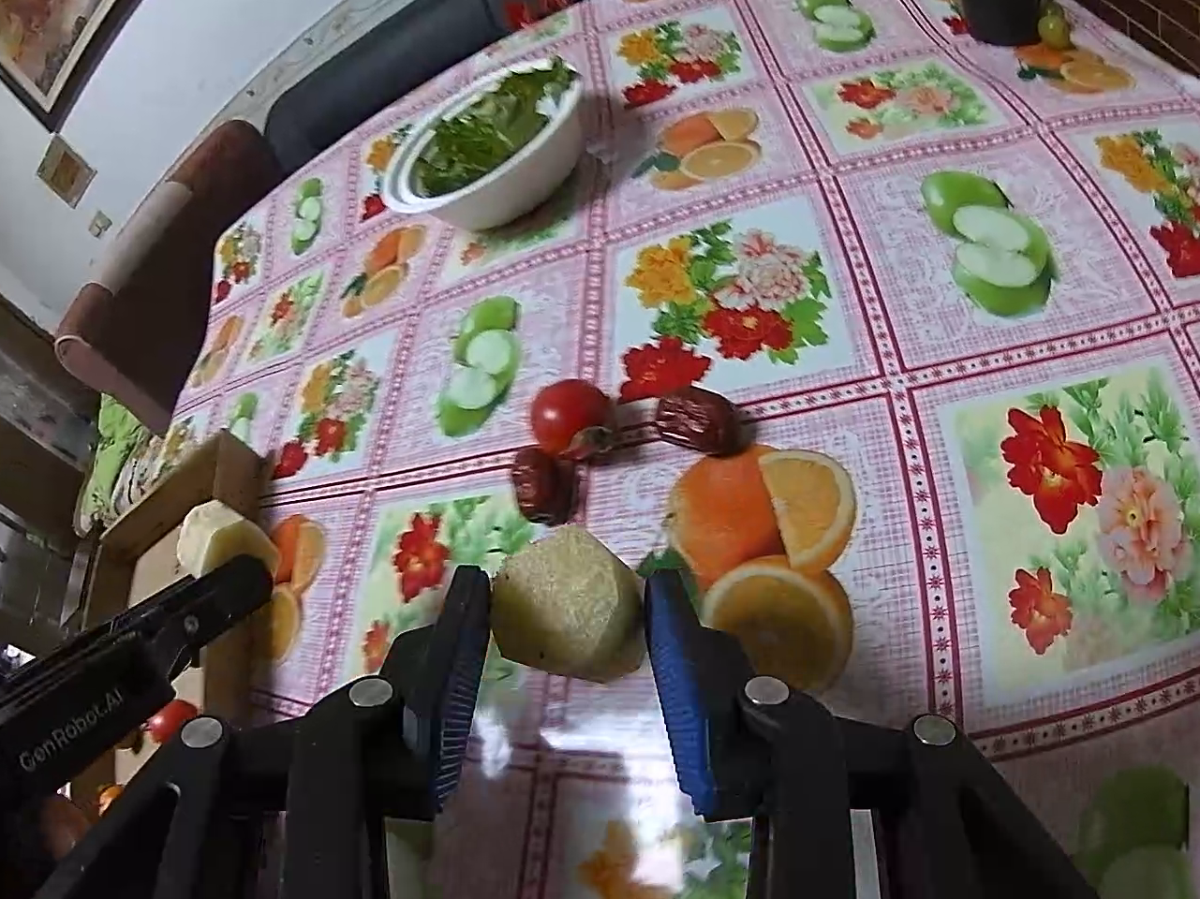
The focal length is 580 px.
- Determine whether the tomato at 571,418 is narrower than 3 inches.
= yes
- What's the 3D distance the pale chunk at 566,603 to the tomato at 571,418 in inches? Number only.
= 4.1
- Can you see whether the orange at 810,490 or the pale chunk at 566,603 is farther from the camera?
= orange
